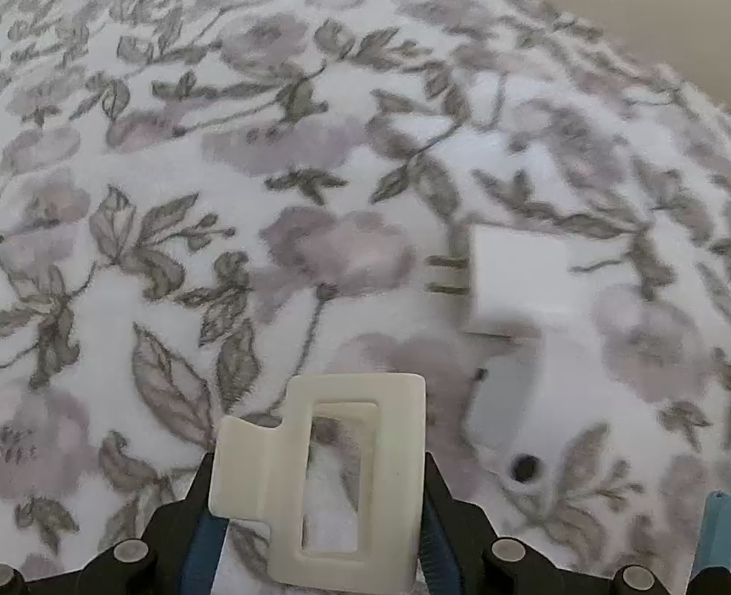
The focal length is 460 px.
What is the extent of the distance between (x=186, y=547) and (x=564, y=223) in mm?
213

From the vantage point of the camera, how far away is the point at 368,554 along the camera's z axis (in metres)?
0.086

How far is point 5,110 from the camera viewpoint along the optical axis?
0.248 m

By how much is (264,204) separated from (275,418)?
0.101m

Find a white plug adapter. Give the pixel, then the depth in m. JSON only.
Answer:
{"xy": [519, 277], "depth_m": 0.169}

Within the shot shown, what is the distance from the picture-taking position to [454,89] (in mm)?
250

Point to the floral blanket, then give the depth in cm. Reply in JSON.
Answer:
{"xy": [56, 299], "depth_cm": 18.1}

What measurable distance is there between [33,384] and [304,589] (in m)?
0.148

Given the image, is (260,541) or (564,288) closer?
(260,541)

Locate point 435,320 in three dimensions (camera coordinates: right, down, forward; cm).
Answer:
(2.9, 0.9, 18.8)

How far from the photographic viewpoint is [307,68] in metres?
0.256

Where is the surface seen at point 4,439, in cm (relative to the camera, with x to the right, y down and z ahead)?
(-16.2, 6.0, 15.1)

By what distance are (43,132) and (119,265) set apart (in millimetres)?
144

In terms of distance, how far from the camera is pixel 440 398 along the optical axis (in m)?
0.174

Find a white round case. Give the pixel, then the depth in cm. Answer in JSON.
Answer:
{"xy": [538, 425], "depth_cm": 17.1}

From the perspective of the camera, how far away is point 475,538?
80 millimetres

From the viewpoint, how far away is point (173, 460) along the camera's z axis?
156mm

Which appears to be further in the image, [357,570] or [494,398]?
[494,398]

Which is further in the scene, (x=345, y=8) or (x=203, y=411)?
(x=345, y=8)

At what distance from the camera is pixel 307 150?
0.213 meters
